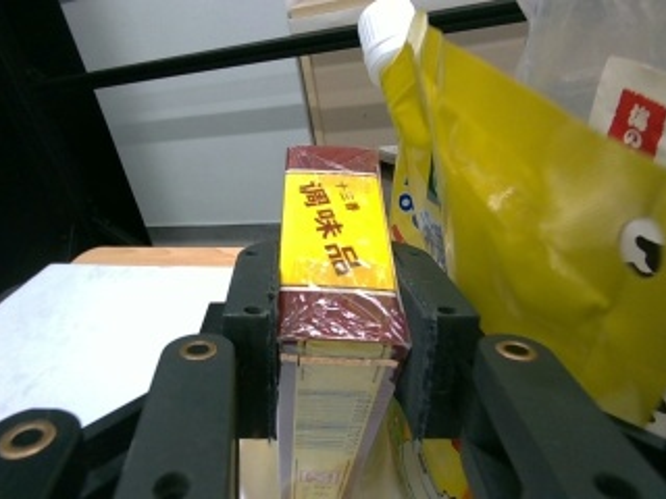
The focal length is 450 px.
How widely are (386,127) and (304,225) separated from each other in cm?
131.4

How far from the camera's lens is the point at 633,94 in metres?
0.13

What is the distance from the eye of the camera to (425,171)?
0.13m

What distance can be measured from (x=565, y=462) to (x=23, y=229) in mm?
1501

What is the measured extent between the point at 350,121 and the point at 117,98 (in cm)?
75.3

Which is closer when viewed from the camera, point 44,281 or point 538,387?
point 538,387

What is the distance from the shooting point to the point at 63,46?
111.3 cm

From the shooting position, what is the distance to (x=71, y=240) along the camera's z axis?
130.2cm

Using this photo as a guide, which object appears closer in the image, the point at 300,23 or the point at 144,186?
the point at 300,23

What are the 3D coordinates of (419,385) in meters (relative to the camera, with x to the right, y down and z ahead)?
(0.015, 0.024, 0.081)

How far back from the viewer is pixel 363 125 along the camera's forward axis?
136.8 centimetres

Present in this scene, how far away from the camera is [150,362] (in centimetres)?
33.3

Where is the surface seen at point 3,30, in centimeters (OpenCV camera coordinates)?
(-80.0, -53.4, 101.8)

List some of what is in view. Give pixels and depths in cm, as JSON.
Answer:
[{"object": "yellow pouch", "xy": [515, 208], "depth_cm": 11.2}]

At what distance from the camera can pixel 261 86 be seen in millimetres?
1320

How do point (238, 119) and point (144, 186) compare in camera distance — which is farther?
point (144, 186)

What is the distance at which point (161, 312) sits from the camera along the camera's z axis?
0.38m

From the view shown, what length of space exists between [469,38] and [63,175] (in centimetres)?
115.4
